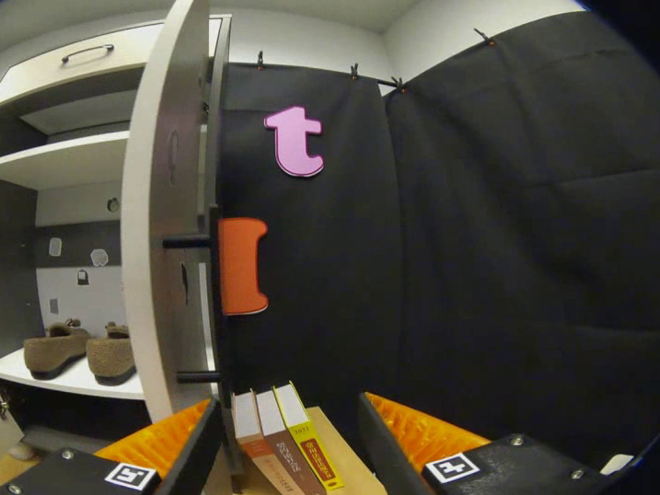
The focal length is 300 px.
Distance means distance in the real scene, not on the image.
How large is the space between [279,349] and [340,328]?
0.671ft

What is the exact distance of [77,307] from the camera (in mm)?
532

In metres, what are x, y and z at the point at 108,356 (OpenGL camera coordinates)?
(-0.362, -0.206, -0.354)

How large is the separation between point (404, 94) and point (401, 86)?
0.076m

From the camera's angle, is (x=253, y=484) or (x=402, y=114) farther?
(x=402, y=114)

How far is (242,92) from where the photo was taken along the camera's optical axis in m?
0.895

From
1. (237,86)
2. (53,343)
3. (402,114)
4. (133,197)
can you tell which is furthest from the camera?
(402,114)

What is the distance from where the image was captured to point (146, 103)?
0.408ft

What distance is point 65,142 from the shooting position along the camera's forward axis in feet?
1.071

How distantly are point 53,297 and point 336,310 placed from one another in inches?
33.13

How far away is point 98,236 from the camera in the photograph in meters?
0.565

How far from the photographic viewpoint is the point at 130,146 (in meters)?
0.121

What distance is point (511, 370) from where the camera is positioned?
657mm

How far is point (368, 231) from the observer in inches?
38.45

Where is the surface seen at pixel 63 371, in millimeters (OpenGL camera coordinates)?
(-495, -267, -337)

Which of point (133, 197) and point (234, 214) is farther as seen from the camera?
point (234, 214)

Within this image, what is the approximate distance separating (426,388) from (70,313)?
1.144 m

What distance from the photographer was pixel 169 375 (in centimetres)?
13.6

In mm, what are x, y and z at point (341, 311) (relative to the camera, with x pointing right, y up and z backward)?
(41, -227, -907)

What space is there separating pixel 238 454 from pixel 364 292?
2.213 ft

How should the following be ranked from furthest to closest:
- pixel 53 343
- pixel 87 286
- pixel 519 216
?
pixel 519 216 → pixel 87 286 → pixel 53 343

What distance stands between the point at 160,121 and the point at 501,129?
0.934 meters

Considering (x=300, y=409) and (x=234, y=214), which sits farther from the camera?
(x=234, y=214)
